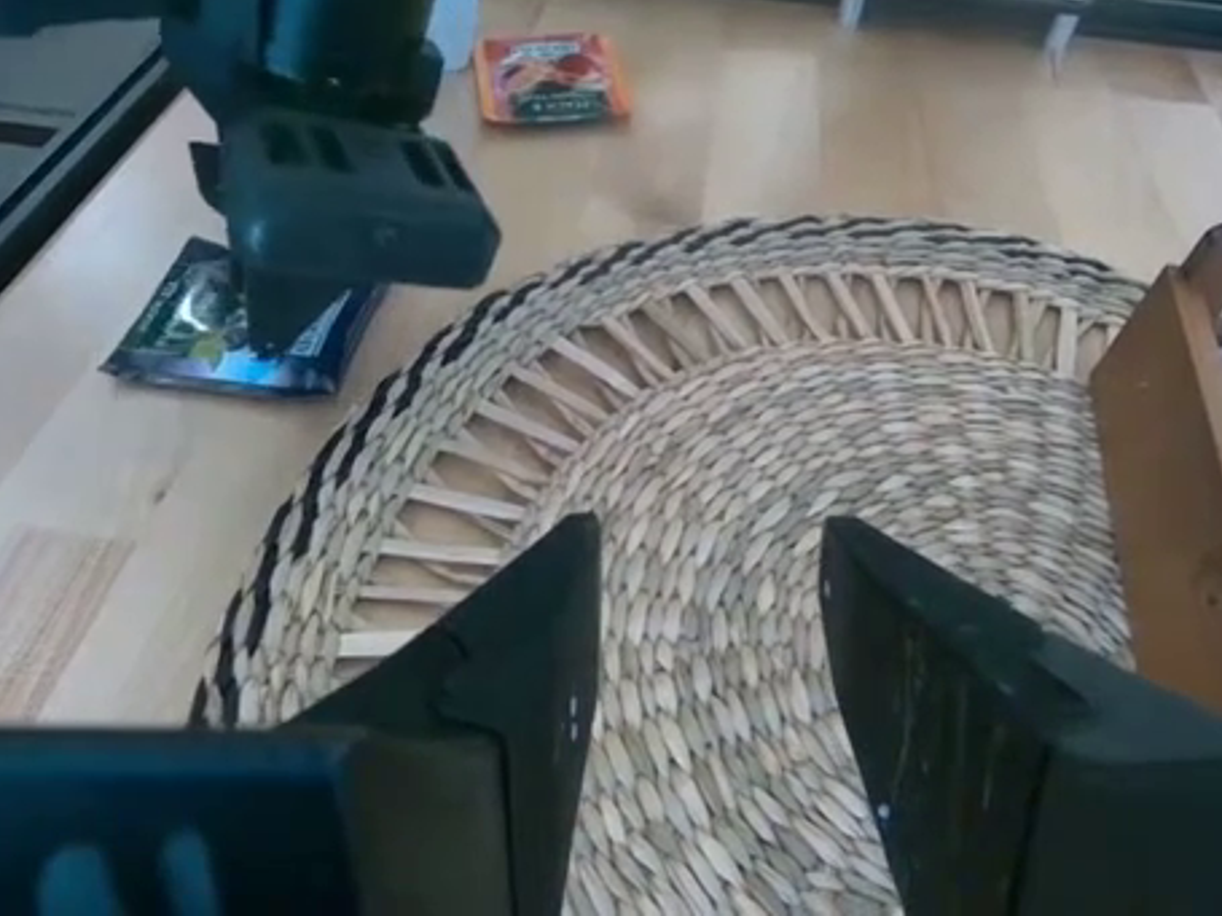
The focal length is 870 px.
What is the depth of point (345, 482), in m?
0.239
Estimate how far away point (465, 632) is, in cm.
7.4
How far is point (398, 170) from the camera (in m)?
0.197
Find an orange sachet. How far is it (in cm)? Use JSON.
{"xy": [554, 81], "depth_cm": 38.4}
